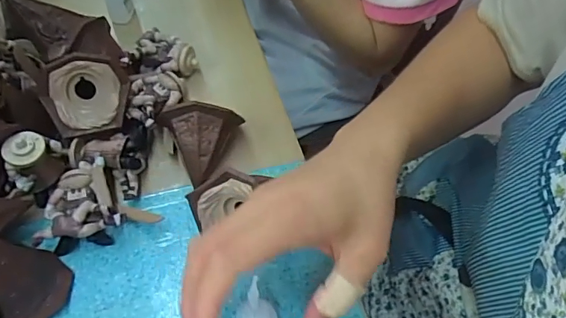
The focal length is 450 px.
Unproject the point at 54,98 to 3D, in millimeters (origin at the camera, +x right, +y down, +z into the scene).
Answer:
(-177, -47, 345)

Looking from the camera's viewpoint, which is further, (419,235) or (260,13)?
(260,13)

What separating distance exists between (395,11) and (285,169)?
8.47 inches

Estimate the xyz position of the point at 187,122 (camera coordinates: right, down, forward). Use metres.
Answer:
(-0.073, -0.028, 0.340)

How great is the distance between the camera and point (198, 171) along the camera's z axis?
345mm

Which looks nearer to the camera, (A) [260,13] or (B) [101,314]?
(B) [101,314]

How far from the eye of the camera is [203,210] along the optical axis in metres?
0.314

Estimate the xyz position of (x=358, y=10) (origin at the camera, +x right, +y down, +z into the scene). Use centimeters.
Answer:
(8.5, -16.9, 50.5)

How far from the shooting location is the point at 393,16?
0.464 m

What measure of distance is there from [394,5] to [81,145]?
327 millimetres

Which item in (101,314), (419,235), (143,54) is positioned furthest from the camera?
(419,235)

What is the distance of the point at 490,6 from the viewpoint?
13.61 inches

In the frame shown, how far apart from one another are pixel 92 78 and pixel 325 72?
38.0cm

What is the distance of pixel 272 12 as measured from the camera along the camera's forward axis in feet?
2.263

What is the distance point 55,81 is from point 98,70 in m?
0.032

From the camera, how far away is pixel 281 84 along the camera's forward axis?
63.8 centimetres

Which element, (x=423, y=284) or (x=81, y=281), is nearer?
(x=81, y=281)

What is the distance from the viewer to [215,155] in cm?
35.1

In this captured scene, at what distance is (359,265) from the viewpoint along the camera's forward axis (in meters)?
0.235

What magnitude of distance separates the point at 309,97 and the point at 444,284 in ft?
1.162

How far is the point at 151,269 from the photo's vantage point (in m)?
0.316

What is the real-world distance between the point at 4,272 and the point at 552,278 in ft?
0.972

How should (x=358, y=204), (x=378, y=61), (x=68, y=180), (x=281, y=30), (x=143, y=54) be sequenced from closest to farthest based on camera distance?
(x=358, y=204) < (x=68, y=180) < (x=143, y=54) < (x=378, y=61) < (x=281, y=30)
